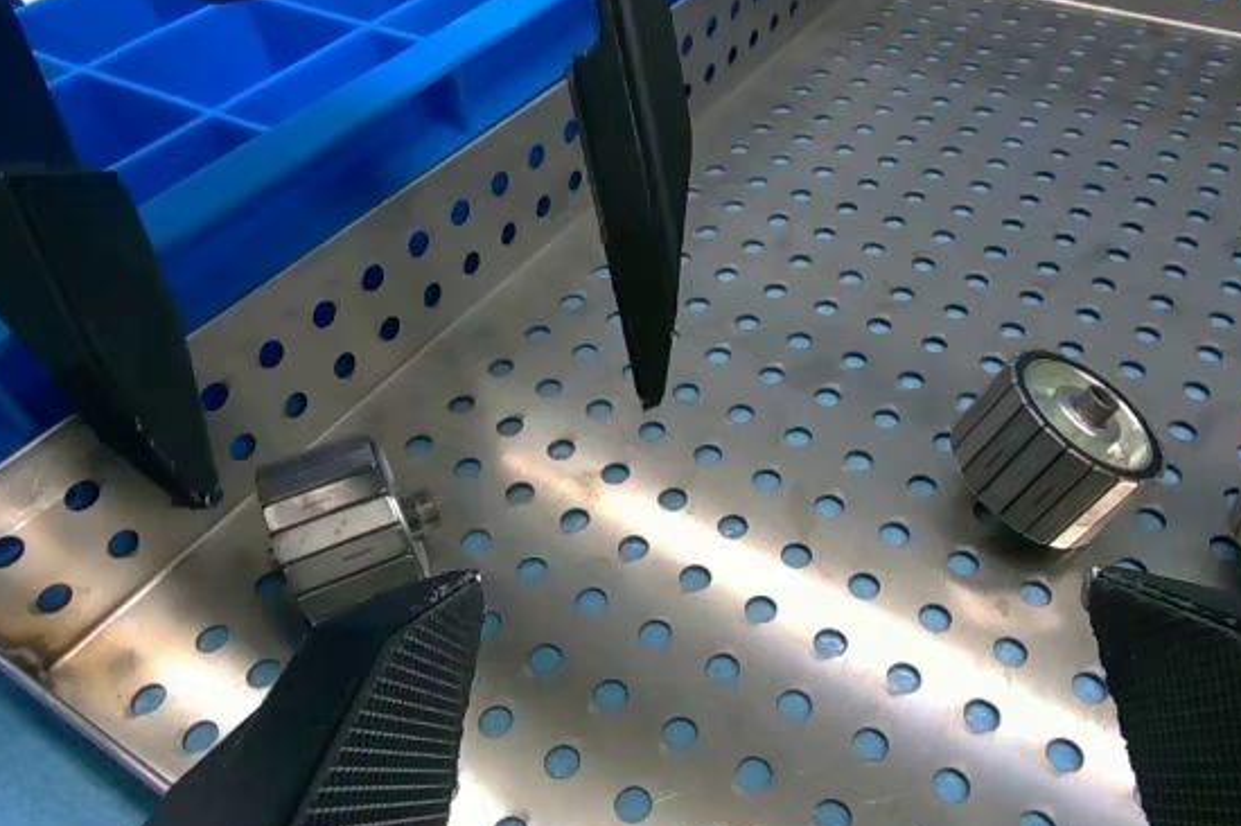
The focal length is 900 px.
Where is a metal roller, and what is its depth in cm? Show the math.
Location: (1052, 445)
Edge pixels: (990, 386), (1114, 511)
Size in the image = sqrt((1114 - 990)^2 + (511 - 386)^2) = 176 px
Actual size ≈ 3.4 cm
Depth = focal length * actual size / size in the image = 900 * 3.4 / 176 = 17.4 cm
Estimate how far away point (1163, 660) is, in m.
0.086
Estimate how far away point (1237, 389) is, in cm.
22.2
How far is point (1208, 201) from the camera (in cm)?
27.5
